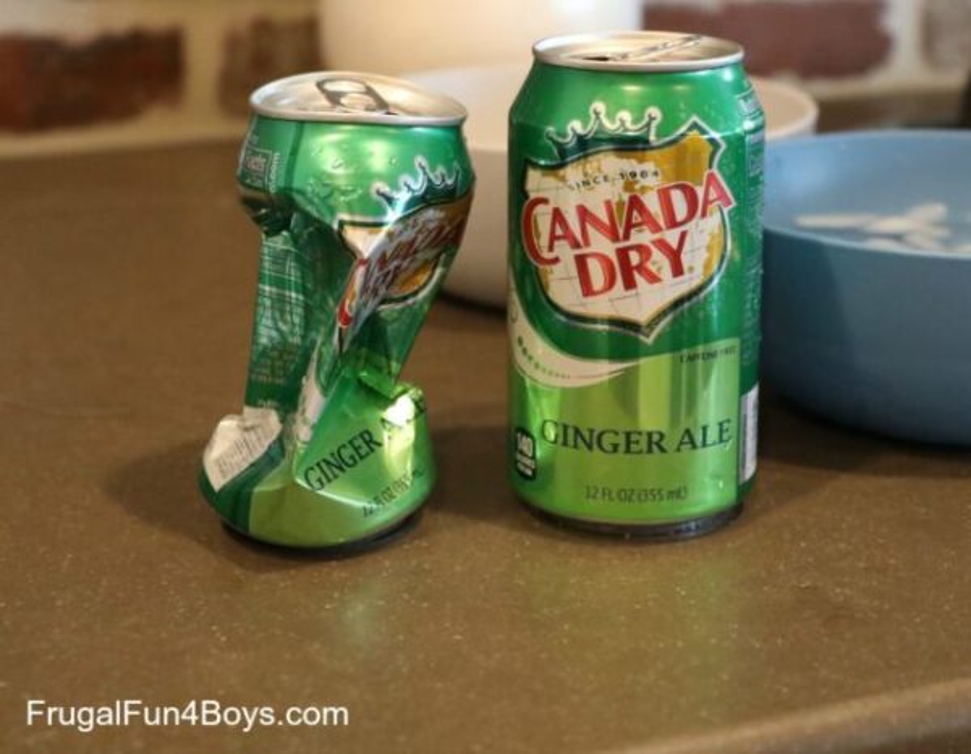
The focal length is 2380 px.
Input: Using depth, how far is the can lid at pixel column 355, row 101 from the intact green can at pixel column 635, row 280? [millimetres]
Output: 81 millimetres
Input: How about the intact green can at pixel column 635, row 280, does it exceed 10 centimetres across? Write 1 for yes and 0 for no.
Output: 0
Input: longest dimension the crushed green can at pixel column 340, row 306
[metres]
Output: 0.118 metres
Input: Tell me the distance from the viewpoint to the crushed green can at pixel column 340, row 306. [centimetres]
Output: 57.6 centimetres
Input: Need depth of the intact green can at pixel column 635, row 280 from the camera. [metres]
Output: 0.582 metres
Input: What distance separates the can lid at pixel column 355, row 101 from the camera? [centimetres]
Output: 58.2 centimetres
